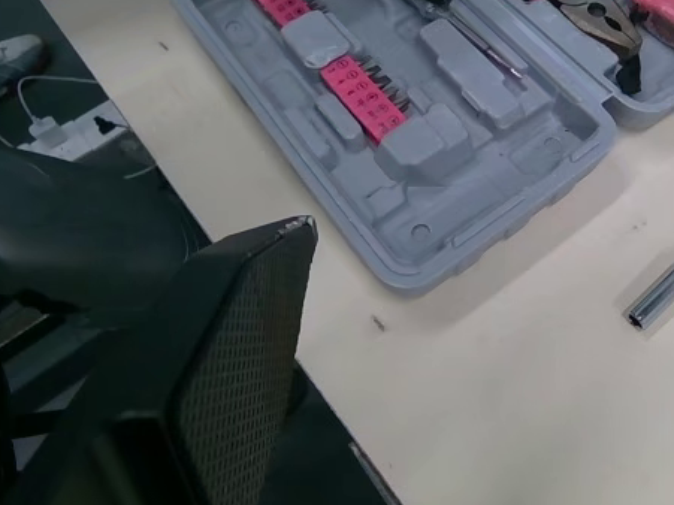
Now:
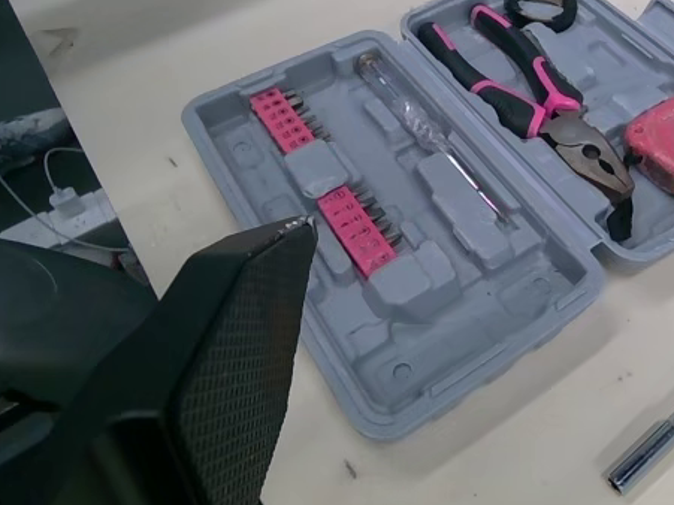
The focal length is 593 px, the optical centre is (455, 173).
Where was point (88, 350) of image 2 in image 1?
[98, 249]
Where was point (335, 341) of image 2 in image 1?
[352, 205]
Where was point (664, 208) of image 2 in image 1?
[671, 64]
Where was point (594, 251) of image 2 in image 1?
[605, 105]
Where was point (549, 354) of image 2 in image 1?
[564, 208]
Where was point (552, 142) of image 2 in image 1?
[556, 2]
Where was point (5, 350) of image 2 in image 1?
[15, 248]
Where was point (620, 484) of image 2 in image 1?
[641, 319]
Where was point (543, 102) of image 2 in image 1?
out of view
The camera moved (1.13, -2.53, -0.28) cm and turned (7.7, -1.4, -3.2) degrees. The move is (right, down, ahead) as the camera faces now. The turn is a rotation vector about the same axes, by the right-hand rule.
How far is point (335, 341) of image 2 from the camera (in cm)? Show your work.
Same point in image 1: (352, 205)
Lens distortion: small
Corrected for the turn = (352, 205) rotated by (-7.7, 1.4, 3.2) degrees = (361, 280)
Disparity in y = 280 − 341 = -61 px
Pixels from centre = 280 − 173 = 107 px
Depth = (focal length × move down − pixels from centre × move ahead) / disparity = (593 × (-2.53) − 107 × (-0.28)) / (-61) = (-1500.29 − (-29.96)) / (-61) = -1470.33 / (-61) = 24.1 cm
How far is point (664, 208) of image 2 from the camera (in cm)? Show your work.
Same point in image 1: (671, 64)
Lens distortion: small
Corrected for the turn = (671, 64) rotated by (-7.7, 1.4, 3.2) degrees = (688, 157)
Disparity in y = 157 − 208 = -51 px
Pixels from centre = 157 − 173 = -16 px
Depth = (focal length × move down − pixels from centre × move ahead) / disparity = (593 × (-2.53) − (-16) × (-0.28)) / (-51) = (-1500.29 − 4.48) / (-51) = -1504.77 / (-51) = 29.5 cm
